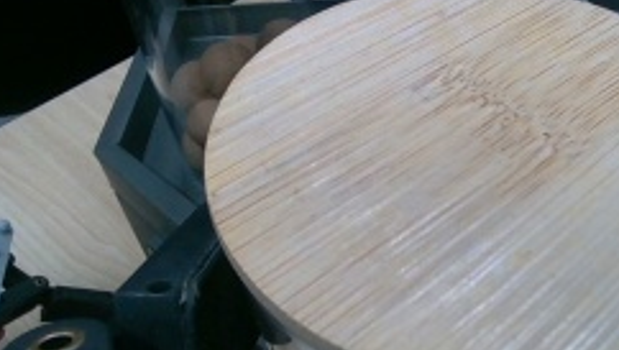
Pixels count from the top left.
Question: i need the depth for point x=37, y=164
[inches]
Answer: About 18.6 inches from the camera.

Question: How far from the camera would you say point x=113, y=238 is? [inches]
Answer: Point x=113, y=238 sits about 16.0 inches away.

Question: Point x=39, y=136 — depth? [inches]
Answer: Point x=39, y=136 sits about 19.6 inches away.

Question: Checking: how far is point x=147, y=200 from my camera right now? [inches]
Answer: Looks like 8.5 inches.

Question: Give me the depth of point x=90, y=236. [inches]
Answer: I'd say 16.2 inches.

